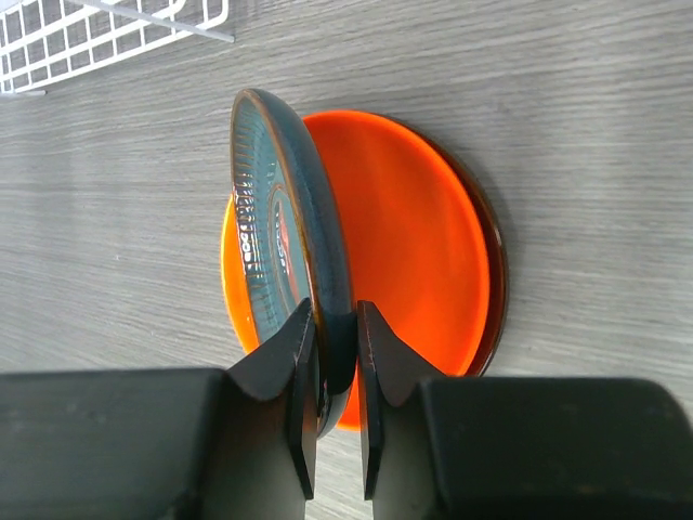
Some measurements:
Depth of the spot at pixel (x=631, y=328) from the viewer in cm? Leave out the unit. 16.8
The spot at pixel (x=419, y=170) closer than the spot at pixel (x=225, y=258)? (Y/N) Y
What's the depth of the spot at pixel (x=597, y=103) in this frame in cm? Leave out the unit. 16.6
Distance of the spot at pixel (x=404, y=208) from the lens in cm? Leave out the unit. 19.1
How far is the spot at pixel (x=446, y=219) from where the picture was taken in cm? Leave out the unit. 17.7
Quick one: depth of the spot at pixel (x=375, y=230) in cm? Leave out the unit. 20.3
